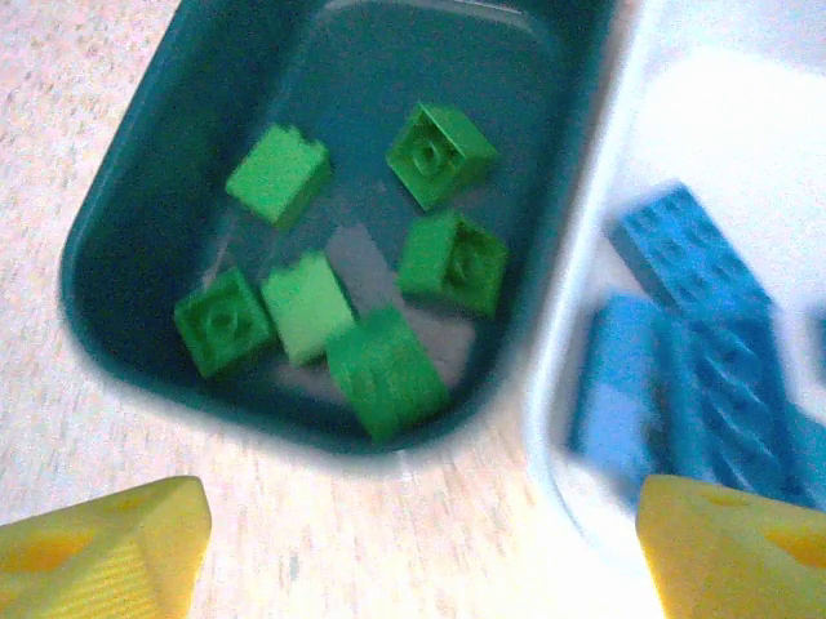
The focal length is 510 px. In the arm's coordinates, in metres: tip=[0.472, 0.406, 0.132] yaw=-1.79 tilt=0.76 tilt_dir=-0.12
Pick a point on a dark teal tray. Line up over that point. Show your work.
Dark teal tray: at (389, 66)
Where the gripper would land: (449, 482)
Offset right in the picture ≈ -0.025 m
Offset up in the picture ≈ 0.204 m
Picture right, in the arm's axes = (cos(yaw), sin(yaw)) = (cos(-1.79), sin(-1.79)) = (-0.217, -0.976)
Picture up, in the arm's axes = (-sin(yaw), cos(yaw)) = (0.976, -0.217)
Move = offset right * picture right + offset up * picture up = -0.025 * (-0.217, -0.976) + 0.204 * (0.976, -0.217) = (0.205, -0.020) m
Target = tip + move = (0.472, 0.406) + (0.205, -0.020) = (0.677, 0.386) m
Distance to move = sqrt(0.205^2 + (-0.020)^2) = 0.206 m
Already lined up (within 0.02 m)? 0.206 >= 0.02, so no
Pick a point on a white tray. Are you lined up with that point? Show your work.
White tray: at (723, 143)
Where the gripper would land: (449, 482)
Offset right in the picture ≈ 0.132 m
Offset up in the picture ≈ 0.150 m
Picture right, in the arm's axes = (cos(yaw), sin(yaw)) = (cos(-1.79), sin(-1.79)) = (-0.217, -0.976)
Picture up, in the arm's axes = (-sin(yaw), cos(yaw)) = (0.976, -0.217)
Move = offset right * picture right + offset up * picture up = 0.132 * (-0.217, -0.976) + 0.150 * (0.976, -0.217) = (0.118, -0.161) m
Target = tip + move = (0.472, 0.406) + (0.118, -0.161) = (0.590, 0.245) m
Distance to move = sqrt(0.118^2 + (-0.161)^2) = 0.200 m
Lined up (within 0.02 m)? 0.200 >= 0.02, so no
